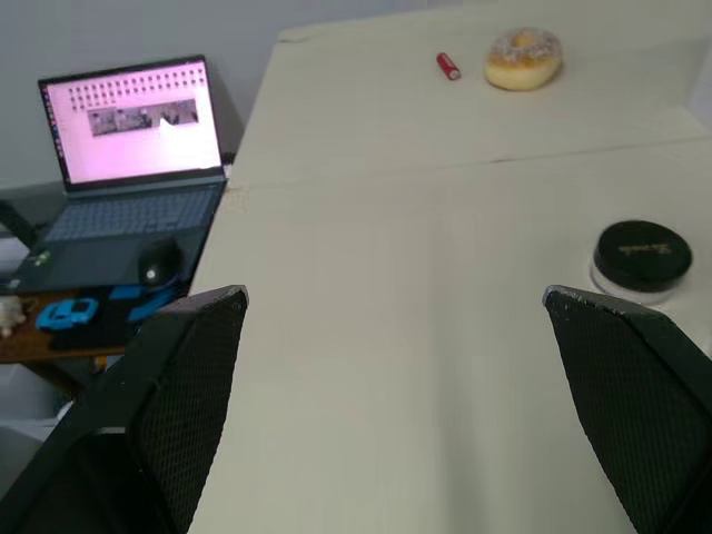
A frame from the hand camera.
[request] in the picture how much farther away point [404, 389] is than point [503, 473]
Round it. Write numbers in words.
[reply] five centimetres
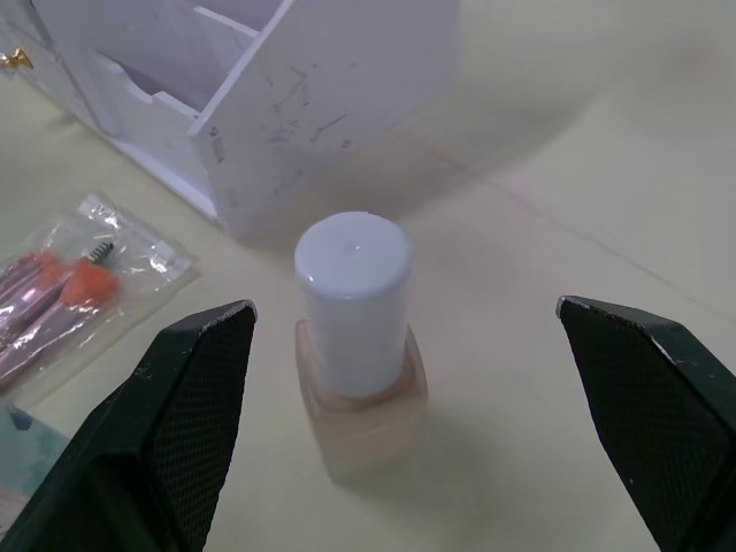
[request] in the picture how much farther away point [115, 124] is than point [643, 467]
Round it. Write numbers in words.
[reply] nineteen centimetres
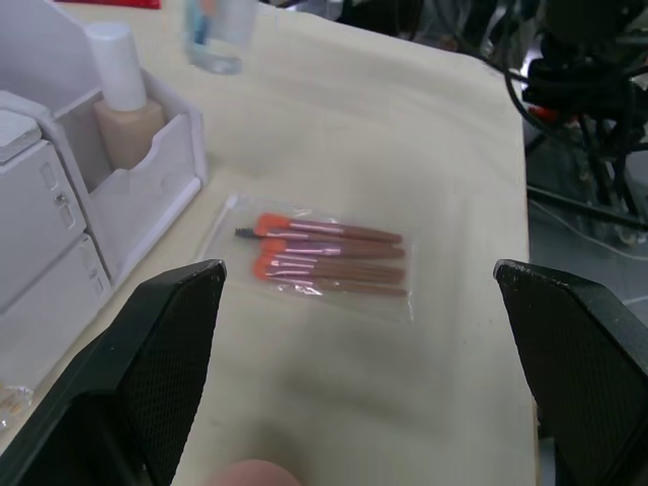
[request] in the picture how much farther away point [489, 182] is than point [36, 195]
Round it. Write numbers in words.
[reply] twenty-two centimetres
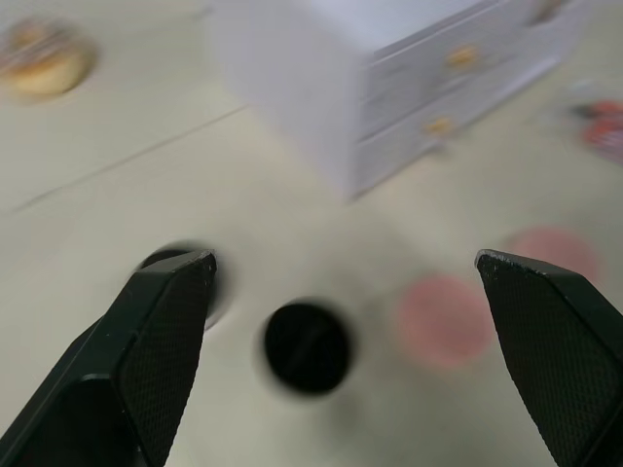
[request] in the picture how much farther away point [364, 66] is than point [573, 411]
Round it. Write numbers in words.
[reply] thirteen centimetres
